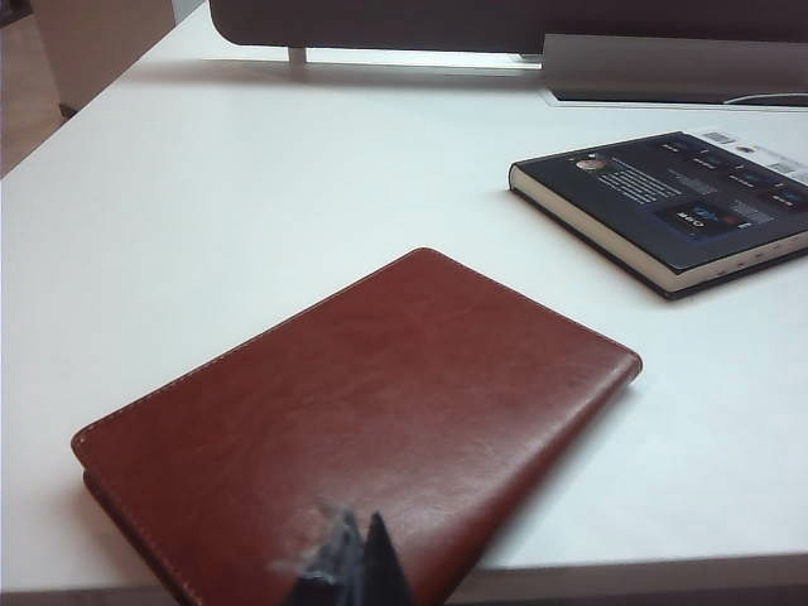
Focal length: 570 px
I need to center on the black book at 695,211. Shift left or right? right
How far to go forward till I'm level with the black book at 695,211? Report lengths in millimeters. 330mm
